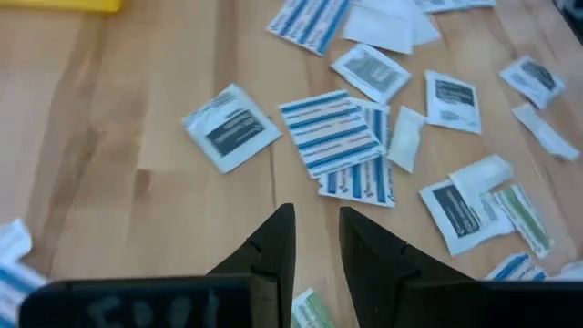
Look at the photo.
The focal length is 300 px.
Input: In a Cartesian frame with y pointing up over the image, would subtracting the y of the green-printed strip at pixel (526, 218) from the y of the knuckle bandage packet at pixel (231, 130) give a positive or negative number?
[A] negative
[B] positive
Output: B
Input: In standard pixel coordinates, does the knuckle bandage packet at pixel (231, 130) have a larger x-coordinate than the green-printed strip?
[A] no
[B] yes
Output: A
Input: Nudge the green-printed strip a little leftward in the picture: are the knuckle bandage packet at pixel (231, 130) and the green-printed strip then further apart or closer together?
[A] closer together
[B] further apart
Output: A
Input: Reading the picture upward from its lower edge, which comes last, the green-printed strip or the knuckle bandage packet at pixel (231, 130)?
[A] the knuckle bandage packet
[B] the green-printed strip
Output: A
